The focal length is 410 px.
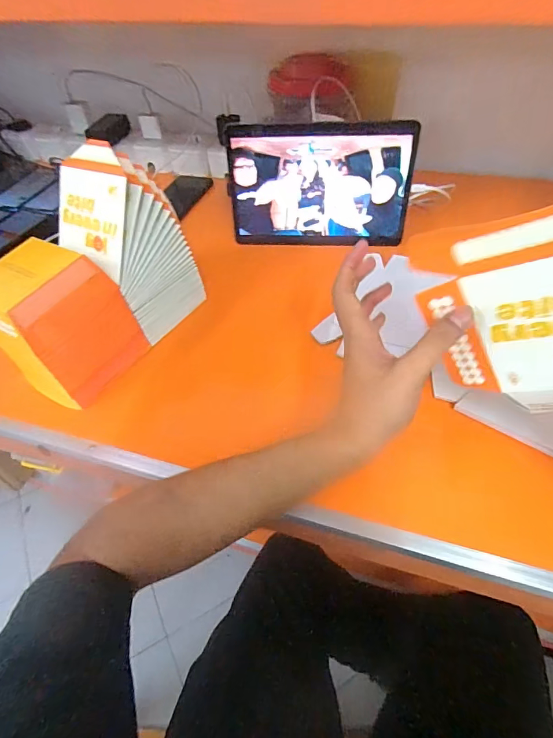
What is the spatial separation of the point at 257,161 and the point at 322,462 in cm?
44.3

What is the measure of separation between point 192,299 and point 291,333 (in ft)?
0.45

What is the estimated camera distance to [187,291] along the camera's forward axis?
20.46 inches

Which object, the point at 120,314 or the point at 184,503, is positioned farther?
the point at 120,314

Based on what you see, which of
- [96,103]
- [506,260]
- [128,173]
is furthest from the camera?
[96,103]

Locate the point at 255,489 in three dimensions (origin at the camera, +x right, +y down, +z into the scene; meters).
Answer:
(-0.016, 0.092, 0.315)

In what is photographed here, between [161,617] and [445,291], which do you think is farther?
[161,617]

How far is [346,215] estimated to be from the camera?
1.979 ft

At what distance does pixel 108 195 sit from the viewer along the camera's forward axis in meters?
0.41

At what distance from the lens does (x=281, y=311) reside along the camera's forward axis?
21.96 inches

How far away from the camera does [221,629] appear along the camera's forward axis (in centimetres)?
65.2

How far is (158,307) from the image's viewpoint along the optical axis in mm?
490

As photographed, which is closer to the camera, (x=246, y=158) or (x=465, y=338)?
(x=465, y=338)

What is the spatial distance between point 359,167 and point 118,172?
0.32 m

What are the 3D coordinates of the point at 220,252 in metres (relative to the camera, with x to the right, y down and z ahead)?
(-0.086, -0.178, 0.626)

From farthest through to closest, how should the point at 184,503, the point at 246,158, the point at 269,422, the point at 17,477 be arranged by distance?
the point at 17,477
the point at 246,158
the point at 269,422
the point at 184,503

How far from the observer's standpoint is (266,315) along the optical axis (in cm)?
55.6

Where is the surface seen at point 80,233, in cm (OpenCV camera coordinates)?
(-21.3, -14.6, 44.5)

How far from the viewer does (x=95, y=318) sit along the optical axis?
42.1cm

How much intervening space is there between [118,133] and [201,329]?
1.814 ft

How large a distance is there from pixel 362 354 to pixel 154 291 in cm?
28.0

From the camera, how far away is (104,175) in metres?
0.41

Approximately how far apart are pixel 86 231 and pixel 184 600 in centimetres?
105.6
